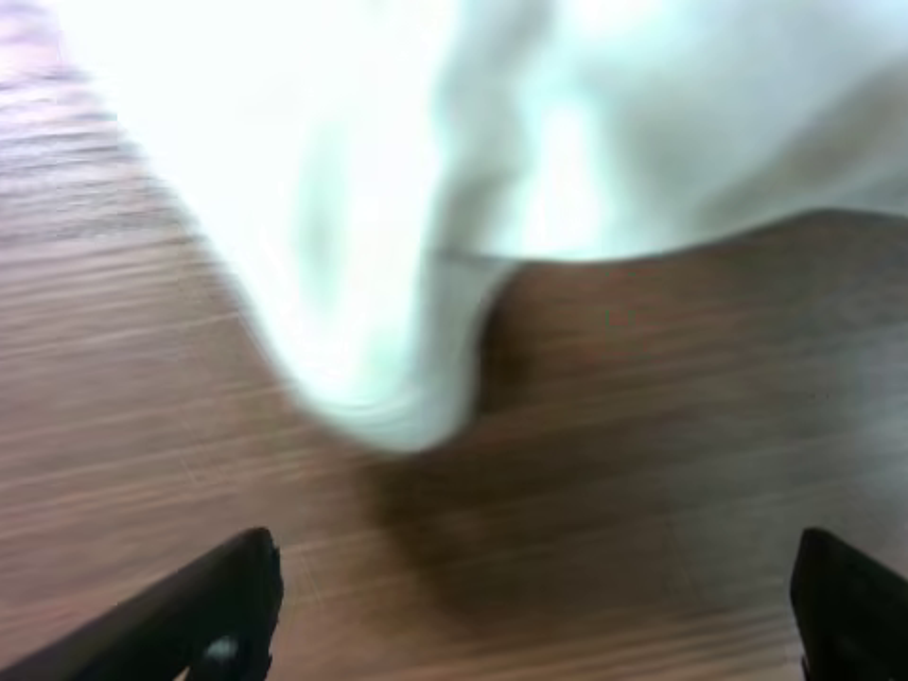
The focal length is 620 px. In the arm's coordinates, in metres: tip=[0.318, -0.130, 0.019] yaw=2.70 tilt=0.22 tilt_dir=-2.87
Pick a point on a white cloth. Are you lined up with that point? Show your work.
White cloth: at (502, 171)
Going straight down, the gripper lands at: (510, 459)
Offset right in the picture ≈ -0.001 m
Offset up in the picture ≈ 0.057 m
Picture right, in the arm's axes = (cos(yaw), sin(yaw)) = (cos(2.70), sin(2.70)) = (-0.904, 0.427)
Picture up, in the arm's axes = (-sin(yaw), cos(yaw)) = (-0.427, -0.904)
Move = offset right × picture right + offset up × picture up = -0.001 × (-0.904, 0.427) + 0.057 × (-0.427, -0.904) = (-0.023, -0.052) m
Target = tip + move = (0.318, -0.130) + (-0.023, -0.052) = (0.295, -0.182) m
Length of the move = √((-0.023)² + (-0.052)²) = 0.057 m
Lined up (within 0.02 m)? 0.057 ≥ 0.02, so no
